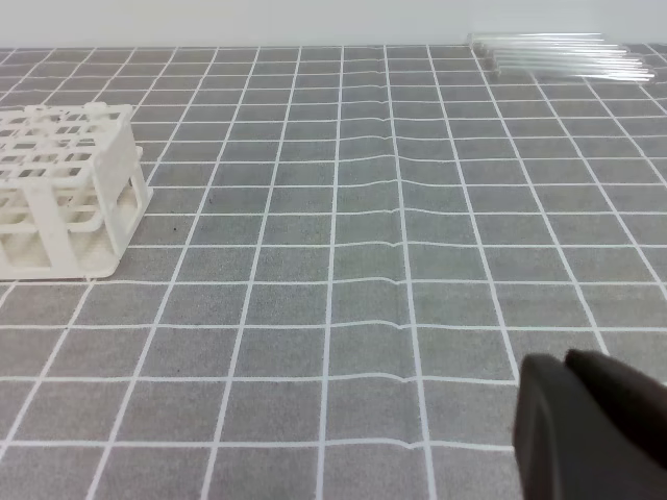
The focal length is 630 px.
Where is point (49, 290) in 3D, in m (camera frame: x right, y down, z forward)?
(-0.155, 0.013, 0.364)

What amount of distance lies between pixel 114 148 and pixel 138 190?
0.144ft

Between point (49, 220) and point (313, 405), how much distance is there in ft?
0.583

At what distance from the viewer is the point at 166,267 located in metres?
0.378

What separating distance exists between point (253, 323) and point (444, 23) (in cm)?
47.1

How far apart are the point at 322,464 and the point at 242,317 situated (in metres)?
0.102

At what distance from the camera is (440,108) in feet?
1.806

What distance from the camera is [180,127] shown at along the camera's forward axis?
0.529 metres

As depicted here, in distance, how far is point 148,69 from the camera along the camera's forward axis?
63.9cm

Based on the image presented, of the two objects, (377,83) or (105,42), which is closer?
(377,83)

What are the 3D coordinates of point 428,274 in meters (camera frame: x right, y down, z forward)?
(0.062, 0.004, 0.366)

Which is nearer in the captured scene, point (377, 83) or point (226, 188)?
point (226, 188)

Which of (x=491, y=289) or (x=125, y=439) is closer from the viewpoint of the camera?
(x=125, y=439)

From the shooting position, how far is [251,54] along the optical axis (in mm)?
668

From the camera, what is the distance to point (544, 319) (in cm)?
33.5

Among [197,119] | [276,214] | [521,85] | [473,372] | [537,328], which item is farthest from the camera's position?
[521,85]

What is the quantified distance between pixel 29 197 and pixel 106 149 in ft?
0.165

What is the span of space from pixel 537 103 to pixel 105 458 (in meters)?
0.455

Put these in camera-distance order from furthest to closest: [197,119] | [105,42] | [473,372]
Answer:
1. [105,42]
2. [197,119]
3. [473,372]

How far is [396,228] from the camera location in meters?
0.405

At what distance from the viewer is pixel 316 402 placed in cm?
29.3

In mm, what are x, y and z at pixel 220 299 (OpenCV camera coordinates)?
(-57, 18, 353)

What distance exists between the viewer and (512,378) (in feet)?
0.988
